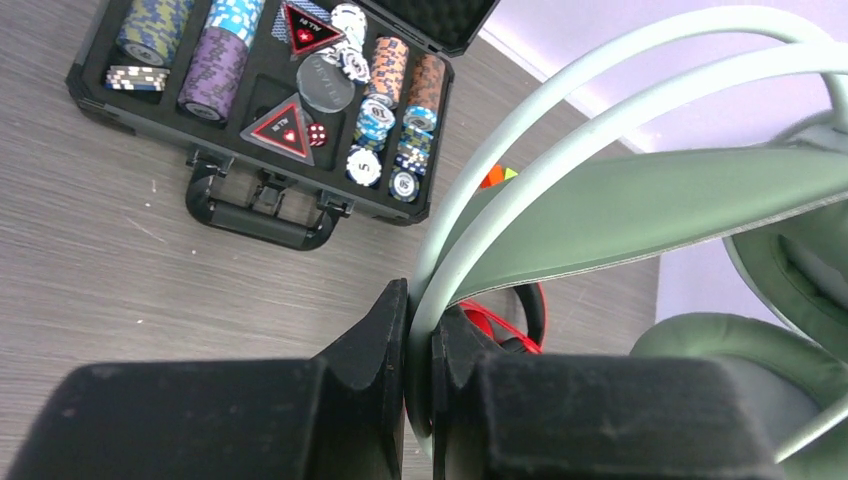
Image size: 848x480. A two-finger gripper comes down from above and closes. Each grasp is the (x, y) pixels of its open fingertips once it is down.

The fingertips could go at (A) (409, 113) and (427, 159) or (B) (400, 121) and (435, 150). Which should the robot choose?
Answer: B

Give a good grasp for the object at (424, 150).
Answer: [[393, 141], [434, 162]]

